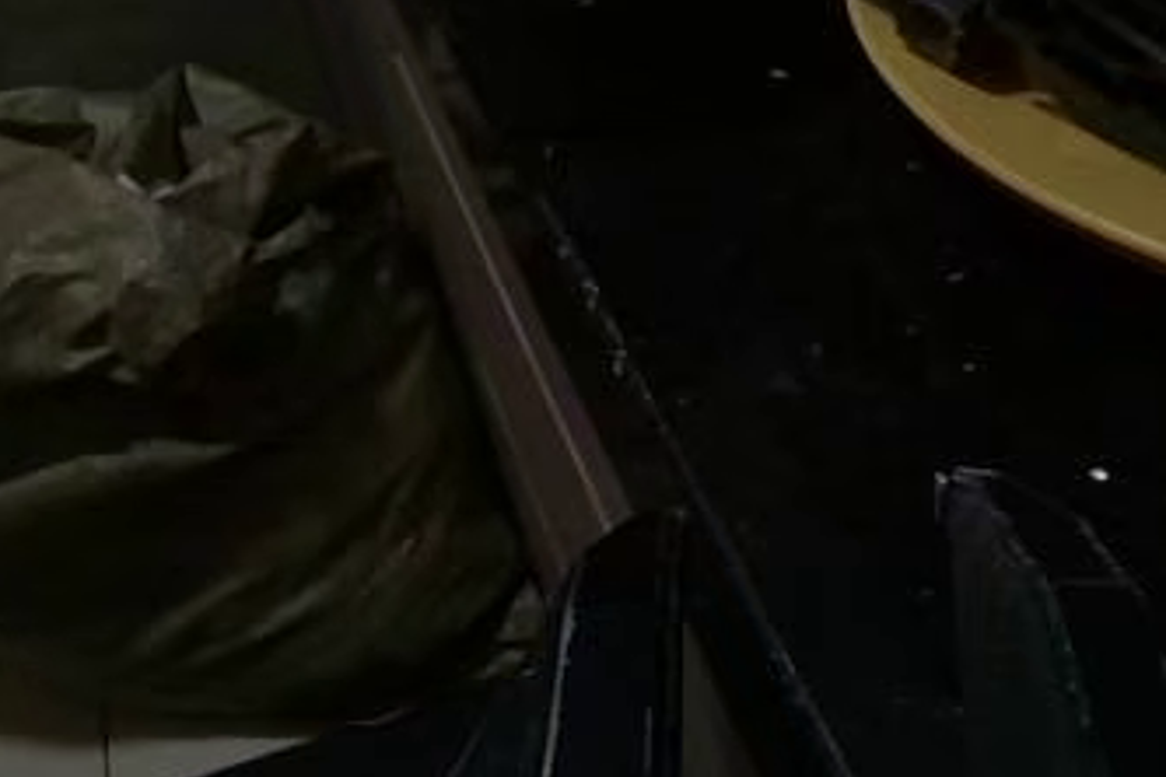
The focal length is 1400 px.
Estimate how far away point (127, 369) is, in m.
0.913
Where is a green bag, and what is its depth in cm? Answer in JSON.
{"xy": [117, 386], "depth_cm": 92.6}
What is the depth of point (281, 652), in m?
1.034
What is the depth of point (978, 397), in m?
0.198
